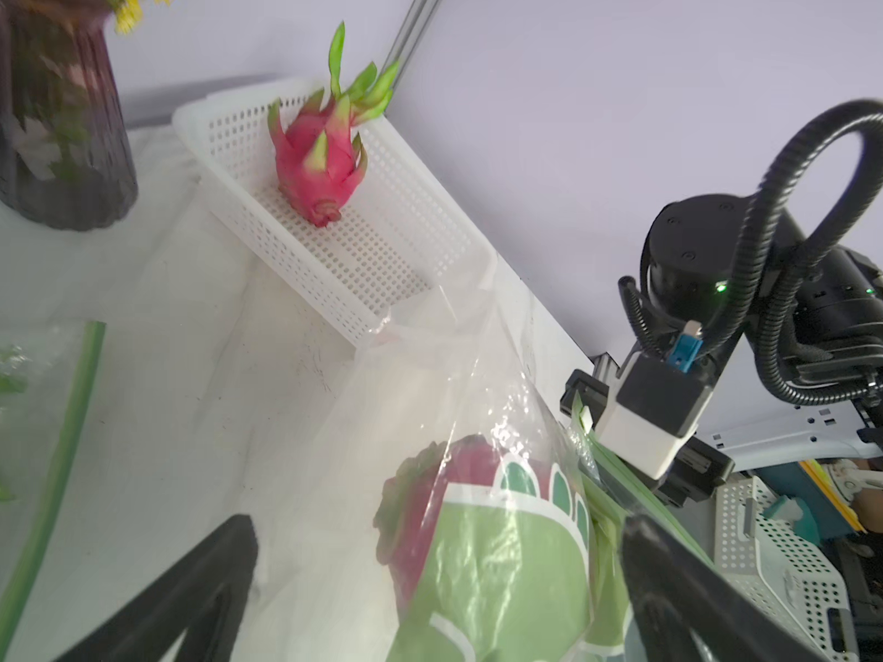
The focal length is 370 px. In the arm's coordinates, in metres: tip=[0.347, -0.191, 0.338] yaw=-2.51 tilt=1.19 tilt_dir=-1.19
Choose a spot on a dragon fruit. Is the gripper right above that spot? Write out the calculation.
Dragon fruit: at (321, 161)
Where the gripper would land: (246, 599)
Error right in the image ≈ -0.054 m, ignoring height (the point only appears right of the landing spot because of the viewpoint)
Error up in the image ≈ 0.395 m
Image right, in the arm's axes = (cos(yaw), sin(yaw)) = (cos(-2.51), sin(-2.51)) = (-0.807, -0.590)
Image up, in the arm's axes = (-sin(yaw), cos(yaw)) = (0.590, -0.807)
Move = error right × image right + error up × image up = -0.054 × (-0.807, -0.590) + 0.395 × (0.590, -0.807) = (0.277, -0.287) m
Target = tip + move = (0.347, -0.191) + (0.277, -0.287) = (0.624, -0.478) m
Distance to move = √(0.277² + (-0.287)²) = 0.399 m
Lined up (within 0.02 m)? 0.399 ≥ 0.02, so no
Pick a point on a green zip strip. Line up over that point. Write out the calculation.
Green zip strip: at (16, 594)
Where the gripper would land: (246, 599)
Error right in the image ≈ -0.135 m
Error up in the image ≈ -0.003 m
Image right, in the arm's axes = (cos(yaw), sin(yaw)) = (cos(-2.51), sin(-2.51)) = (-0.807, -0.590)
Image up, in the arm's axes = (-sin(yaw), cos(yaw)) = (0.590, -0.807)
Move = error right × image right + error up × image up = -0.135 × (-0.807, -0.590) + (-0.003) × (0.590, -0.807) = (0.107, 0.082) m
Target = tip + move = (0.347, -0.191) + (0.107, 0.082) = (0.454, -0.109) m
Distance to move = √(0.107² + 0.082²) = 0.135 m
Lined up before moving (within 0.02 m)? 0.135 ≥ 0.02, so no
